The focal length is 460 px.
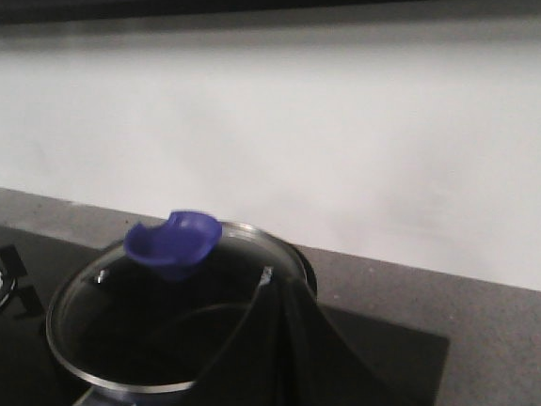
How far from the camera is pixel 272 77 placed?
52.2cm

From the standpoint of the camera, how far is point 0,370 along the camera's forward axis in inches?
19.13

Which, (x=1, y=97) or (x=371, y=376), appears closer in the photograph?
(x=371, y=376)

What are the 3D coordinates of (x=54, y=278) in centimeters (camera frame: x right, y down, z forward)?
(-28.3, 9.9, 62.0)

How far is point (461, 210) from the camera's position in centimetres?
49.2

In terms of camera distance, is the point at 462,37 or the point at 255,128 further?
the point at 255,128

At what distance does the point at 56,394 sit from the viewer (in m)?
0.450

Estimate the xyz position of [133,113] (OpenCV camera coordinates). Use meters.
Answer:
(-0.190, -0.125, 0.644)

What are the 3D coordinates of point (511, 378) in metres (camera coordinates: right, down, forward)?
(0.210, 0.153, 0.403)

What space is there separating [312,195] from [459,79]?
8.60 inches

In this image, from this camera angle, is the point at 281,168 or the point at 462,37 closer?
the point at 462,37

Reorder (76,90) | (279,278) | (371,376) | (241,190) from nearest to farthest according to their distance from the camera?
1. (371,376)
2. (279,278)
3. (241,190)
4. (76,90)

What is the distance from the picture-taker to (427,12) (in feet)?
1.370

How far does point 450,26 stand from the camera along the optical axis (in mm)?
415

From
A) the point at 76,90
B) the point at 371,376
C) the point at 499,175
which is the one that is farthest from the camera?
the point at 76,90

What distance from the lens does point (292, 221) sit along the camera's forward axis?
60.8 cm

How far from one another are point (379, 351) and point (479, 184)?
19.7 centimetres

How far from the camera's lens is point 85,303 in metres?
0.320

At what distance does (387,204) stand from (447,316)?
0.446 feet

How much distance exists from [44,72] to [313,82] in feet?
1.394

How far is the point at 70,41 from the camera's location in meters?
0.633

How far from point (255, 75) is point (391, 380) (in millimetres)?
349

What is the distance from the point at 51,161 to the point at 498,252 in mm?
688
